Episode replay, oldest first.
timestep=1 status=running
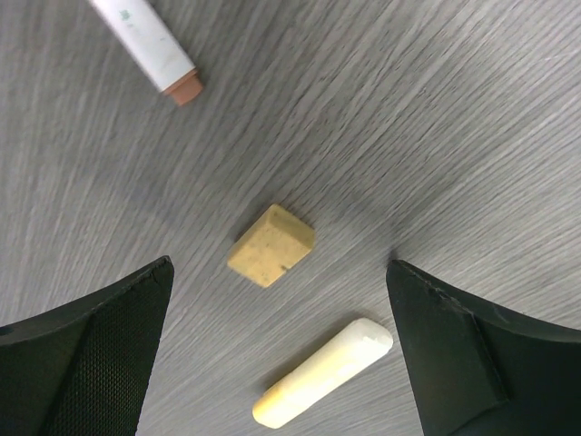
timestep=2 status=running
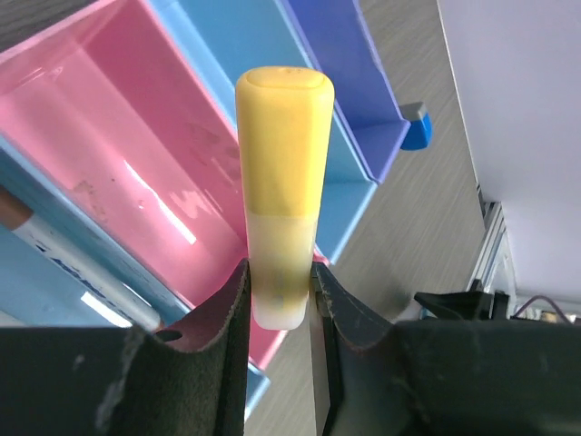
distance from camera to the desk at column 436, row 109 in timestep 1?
Somewhere near 0.11m.
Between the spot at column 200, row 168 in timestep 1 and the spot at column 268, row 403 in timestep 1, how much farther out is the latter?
It's 0.08m farther away.
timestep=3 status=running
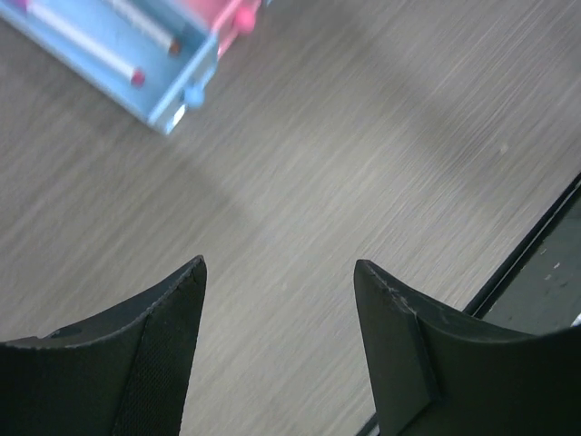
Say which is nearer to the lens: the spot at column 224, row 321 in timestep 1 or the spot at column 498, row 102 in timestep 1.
Closer: the spot at column 498, row 102 in timestep 1
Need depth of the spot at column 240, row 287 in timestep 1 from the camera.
0.18m, roughly.
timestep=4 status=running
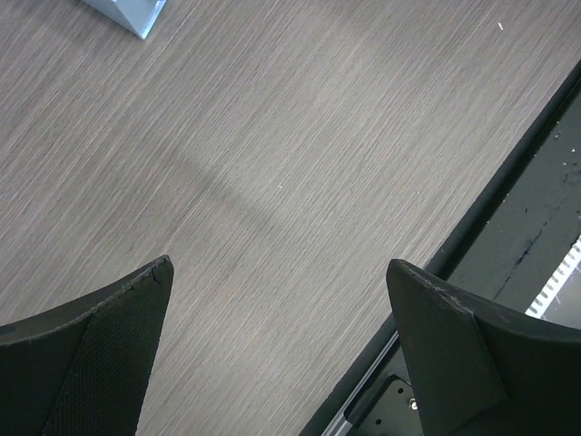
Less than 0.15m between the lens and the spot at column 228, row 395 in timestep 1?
Nope.
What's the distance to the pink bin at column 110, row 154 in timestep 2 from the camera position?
0.20m from the camera.
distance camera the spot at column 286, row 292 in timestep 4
I'd estimate 0.35m.
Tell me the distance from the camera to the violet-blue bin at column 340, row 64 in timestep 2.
Its depth is about 0.28m.
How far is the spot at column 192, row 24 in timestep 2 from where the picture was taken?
Depth: 0.23m.
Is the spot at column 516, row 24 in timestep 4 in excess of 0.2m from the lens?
Yep.
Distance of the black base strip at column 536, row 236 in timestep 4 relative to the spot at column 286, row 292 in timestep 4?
Straight line: 0.29m.
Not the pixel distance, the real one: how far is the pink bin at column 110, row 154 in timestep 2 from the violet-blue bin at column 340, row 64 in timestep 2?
Somewhere around 0.18m.
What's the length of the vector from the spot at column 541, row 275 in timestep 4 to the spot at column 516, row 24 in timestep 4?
Around 0.28m.
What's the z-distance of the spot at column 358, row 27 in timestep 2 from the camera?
It's roughly 0.26m from the lens.
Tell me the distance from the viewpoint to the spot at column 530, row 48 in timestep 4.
It's roughly 0.38m from the lens.
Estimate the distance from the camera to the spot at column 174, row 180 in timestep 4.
Roughly 0.32m.
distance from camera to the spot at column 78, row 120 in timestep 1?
Estimated at 0.13m.
